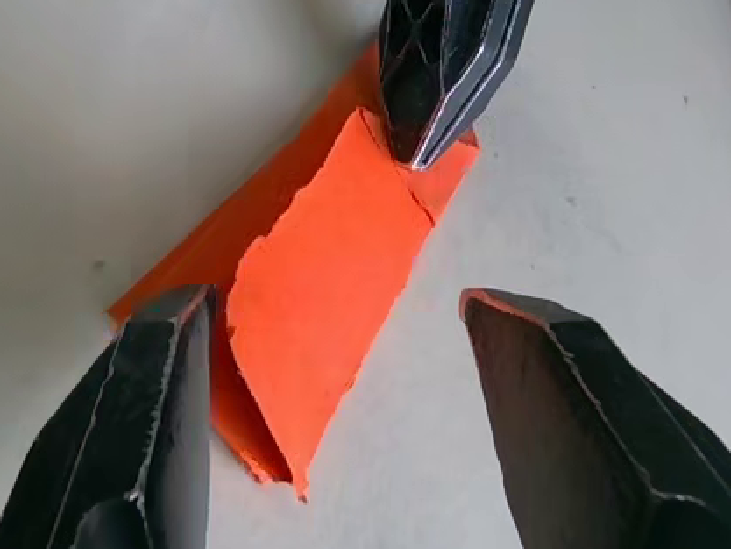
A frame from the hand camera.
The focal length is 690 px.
Query: the depth at the paper @ (328, 256)? Answer in a sentence.
Result: The estimated depth of the paper @ (328, 256) from the camera is 136mm.
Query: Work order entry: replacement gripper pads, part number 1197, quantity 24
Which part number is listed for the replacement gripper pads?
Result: Part number 1197
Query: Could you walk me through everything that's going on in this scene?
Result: A torn, folded piece of bright orange material that looks like paper lies on a pale grey surface with a few small dark specks. Three dark, angular gripper fingers reach in around it, one from the top and one from each lower side. The finger at the top overlaps one end of the orange piece.
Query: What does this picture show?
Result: It shows dark gripper fingers around a torn, folded orange piece of what looks like paper on a pale surface.
